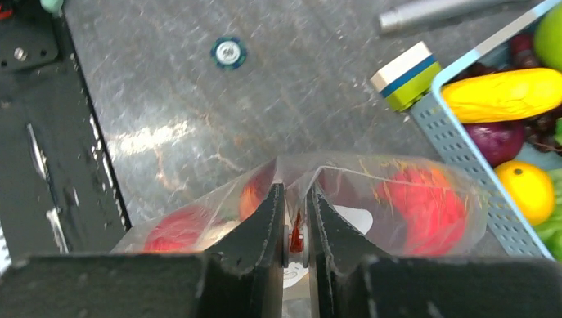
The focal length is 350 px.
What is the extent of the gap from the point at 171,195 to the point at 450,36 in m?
0.383

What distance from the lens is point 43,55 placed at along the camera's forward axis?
15.47 inches

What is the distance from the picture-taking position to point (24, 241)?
376mm

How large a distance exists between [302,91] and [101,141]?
22.9cm

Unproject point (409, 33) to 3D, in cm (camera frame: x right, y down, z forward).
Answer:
(15.8, -15.5, 42.2)

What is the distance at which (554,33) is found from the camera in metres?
0.327

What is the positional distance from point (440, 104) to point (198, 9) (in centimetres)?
28.9

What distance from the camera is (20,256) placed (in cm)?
37.5

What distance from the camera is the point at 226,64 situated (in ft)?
1.329

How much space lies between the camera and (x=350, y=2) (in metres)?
0.422

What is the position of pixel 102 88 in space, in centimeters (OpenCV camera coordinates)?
(-19.7, -7.8, 39.8)

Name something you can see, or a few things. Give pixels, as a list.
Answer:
- bag (339, 176)

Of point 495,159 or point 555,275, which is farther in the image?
point 495,159

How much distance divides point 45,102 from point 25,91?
2.3 cm

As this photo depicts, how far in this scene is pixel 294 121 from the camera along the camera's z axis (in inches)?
15.95

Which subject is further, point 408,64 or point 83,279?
point 408,64

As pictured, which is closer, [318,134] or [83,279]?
[83,279]

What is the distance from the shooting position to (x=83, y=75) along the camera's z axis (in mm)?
403
